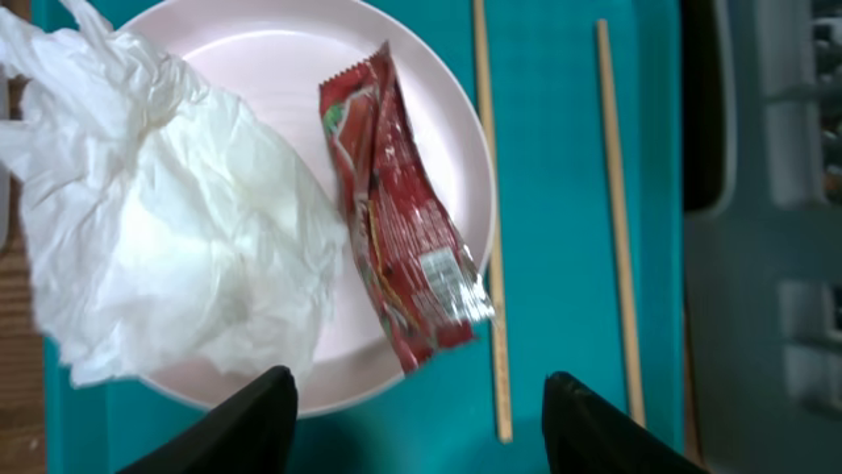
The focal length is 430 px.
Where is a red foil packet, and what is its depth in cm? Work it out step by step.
Pixel: (416, 267)
Opposite edges: (340, 74), (449, 347)
Apparent size = √((449 − 340)² + (347 − 74)²) = 294 px
True size ≈ 13.1 cm
Depth = focal length × true size / apparent size = 430 × 13.1 / 294 = 19.2 cm
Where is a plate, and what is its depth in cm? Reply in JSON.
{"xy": [265, 46], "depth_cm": 19.2}
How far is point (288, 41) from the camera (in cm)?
19.4
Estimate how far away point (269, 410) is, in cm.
7.9
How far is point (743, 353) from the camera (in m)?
0.23
